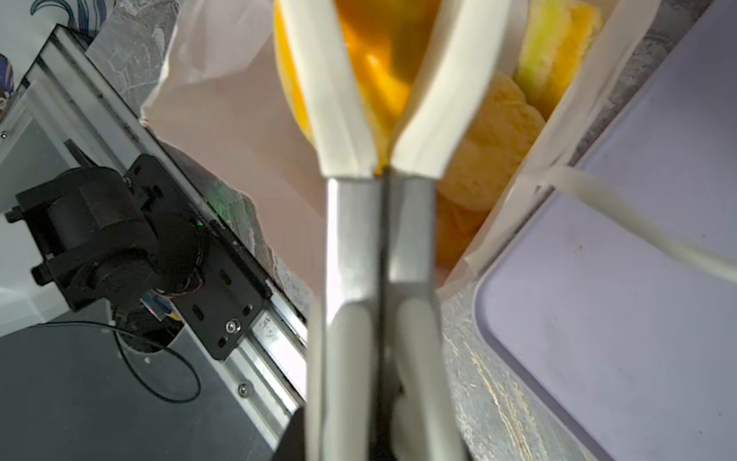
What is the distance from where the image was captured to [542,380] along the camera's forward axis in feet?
1.21

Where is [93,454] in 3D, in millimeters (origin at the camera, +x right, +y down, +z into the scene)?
(-262, 195, 501)

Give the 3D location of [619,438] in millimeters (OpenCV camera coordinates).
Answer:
(172, 130, 351)

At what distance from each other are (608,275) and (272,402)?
28.9cm

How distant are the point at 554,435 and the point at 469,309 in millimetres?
98

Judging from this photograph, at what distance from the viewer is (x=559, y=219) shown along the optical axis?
364mm

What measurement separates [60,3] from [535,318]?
1.944 feet

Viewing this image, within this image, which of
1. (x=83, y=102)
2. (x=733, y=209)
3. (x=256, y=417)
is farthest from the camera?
(x=83, y=102)

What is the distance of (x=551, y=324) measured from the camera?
36.6cm

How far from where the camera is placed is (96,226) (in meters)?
0.34

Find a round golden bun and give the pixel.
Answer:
(493, 140)

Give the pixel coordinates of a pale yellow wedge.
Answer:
[559, 43]

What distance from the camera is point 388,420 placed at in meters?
0.07

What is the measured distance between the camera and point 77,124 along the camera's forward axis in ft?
1.77

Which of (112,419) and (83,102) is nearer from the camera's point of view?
(112,419)

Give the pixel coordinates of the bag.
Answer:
(214,57)

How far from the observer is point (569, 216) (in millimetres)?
362

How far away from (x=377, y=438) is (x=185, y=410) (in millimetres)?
449

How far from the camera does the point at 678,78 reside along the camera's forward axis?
1.111 feet

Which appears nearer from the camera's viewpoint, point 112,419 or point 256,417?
point 256,417
